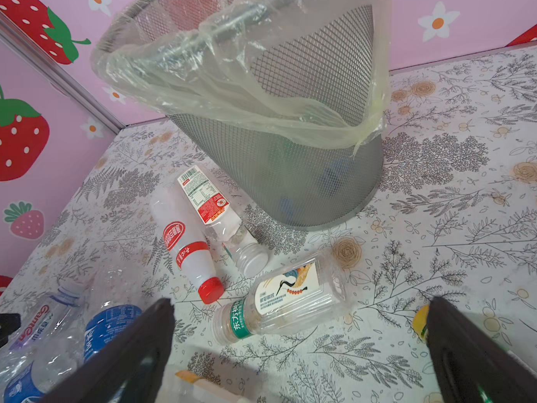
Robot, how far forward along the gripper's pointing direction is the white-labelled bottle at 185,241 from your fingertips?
Around 23.5 cm to go.
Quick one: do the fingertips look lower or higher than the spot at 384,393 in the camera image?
The fingertips are higher in the camera image.
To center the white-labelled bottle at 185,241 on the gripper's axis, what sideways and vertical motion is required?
The gripper should go 16.6 cm to the left and 17.8 cm down.
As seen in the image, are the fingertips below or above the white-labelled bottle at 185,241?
In the image, the fingertips are below the white-labelled bottle at 185,241.
